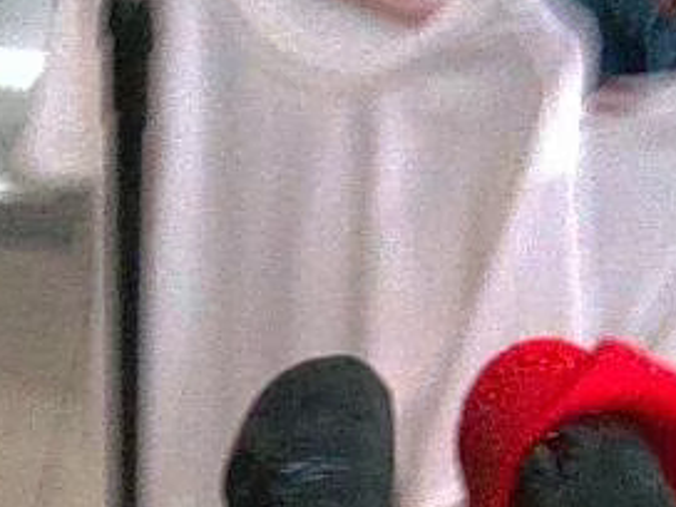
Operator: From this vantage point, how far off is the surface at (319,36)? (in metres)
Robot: 0.56 metres
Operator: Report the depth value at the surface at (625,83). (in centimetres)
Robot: 57 centimetres
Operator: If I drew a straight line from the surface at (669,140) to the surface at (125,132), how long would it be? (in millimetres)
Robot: 301 millimetres
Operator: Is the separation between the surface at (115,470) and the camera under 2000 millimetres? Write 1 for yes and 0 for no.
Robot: 1
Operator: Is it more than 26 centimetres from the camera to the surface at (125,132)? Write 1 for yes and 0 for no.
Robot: 1
